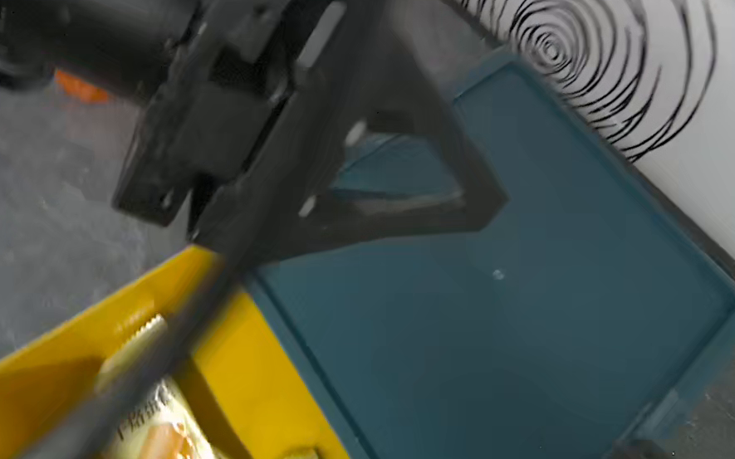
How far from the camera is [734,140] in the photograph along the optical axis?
21.48 inches

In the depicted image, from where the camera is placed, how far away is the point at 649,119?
59.3 cm

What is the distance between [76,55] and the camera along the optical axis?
125mm

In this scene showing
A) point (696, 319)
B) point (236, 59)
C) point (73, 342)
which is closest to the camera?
point (236, 59)

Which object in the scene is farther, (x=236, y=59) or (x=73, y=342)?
(x=73, y=342)

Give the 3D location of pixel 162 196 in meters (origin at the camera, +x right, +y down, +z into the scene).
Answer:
(-0.046, -0.007, 0.122)

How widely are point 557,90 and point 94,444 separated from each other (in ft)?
2.071

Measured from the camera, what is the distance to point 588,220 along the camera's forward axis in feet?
0.960

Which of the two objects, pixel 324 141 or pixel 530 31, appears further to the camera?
pixel 530 31

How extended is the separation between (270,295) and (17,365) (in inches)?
4.25

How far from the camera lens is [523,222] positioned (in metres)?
0.285

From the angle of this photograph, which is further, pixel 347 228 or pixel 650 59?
pixel 650 59

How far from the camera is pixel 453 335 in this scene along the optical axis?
256 millimetres

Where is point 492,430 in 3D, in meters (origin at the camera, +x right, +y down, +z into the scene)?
(0.051, 0.076, 0.246)

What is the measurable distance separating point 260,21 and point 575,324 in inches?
8.59

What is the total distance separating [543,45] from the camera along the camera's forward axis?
627mm

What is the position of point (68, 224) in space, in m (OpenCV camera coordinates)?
(-0.249, -0.005, 0.455)

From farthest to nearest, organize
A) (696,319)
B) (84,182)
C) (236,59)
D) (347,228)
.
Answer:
(84,182) > (696,319) > (347,228) > (236,59)

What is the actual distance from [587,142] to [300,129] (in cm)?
23.5

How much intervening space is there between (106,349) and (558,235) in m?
0.230

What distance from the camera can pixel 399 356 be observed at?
0.248 metres

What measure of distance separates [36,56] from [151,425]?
18.7 cm

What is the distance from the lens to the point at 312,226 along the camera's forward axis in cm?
14.1
